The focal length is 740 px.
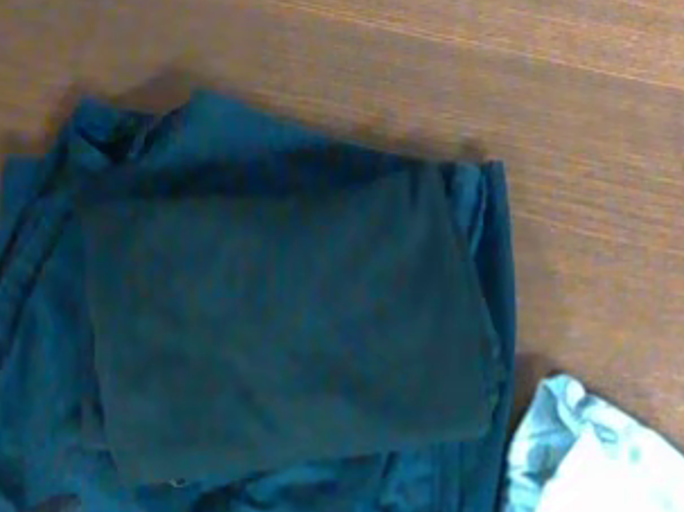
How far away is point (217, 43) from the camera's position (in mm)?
467

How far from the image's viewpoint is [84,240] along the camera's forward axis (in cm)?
36.4

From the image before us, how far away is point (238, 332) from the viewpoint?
36.0 cm

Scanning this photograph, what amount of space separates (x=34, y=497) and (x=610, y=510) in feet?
0.962

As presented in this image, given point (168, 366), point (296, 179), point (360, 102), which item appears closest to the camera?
point (168, 366)

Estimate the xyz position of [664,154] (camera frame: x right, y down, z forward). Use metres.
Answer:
(0.195, -0.061, 0.428)

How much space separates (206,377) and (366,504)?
10.2 centimetres

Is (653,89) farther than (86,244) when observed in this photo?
Yes

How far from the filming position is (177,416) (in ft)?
1.163

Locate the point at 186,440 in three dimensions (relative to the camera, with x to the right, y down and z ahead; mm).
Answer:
(-73, 88, 354)

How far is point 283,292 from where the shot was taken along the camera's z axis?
0.363 metres

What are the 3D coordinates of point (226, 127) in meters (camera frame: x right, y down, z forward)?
(-0.063, -0.071, 0.416)

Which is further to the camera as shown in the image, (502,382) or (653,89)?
(653,89)

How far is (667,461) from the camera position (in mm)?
379

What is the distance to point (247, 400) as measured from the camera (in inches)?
14.10

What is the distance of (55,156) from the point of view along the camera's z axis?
0.434m

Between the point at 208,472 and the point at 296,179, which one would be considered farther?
the point at 296,179

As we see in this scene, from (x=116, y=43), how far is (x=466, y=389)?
0.306 metres

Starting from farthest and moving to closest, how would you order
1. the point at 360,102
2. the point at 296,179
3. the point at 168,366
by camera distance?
the point at 360,102
the point at 296,179
the point at 168,366

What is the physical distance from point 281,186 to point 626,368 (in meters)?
0.219

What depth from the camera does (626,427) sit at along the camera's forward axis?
1.254ft

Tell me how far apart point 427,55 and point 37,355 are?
11.07 inches

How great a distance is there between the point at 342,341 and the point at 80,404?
141 millimetres
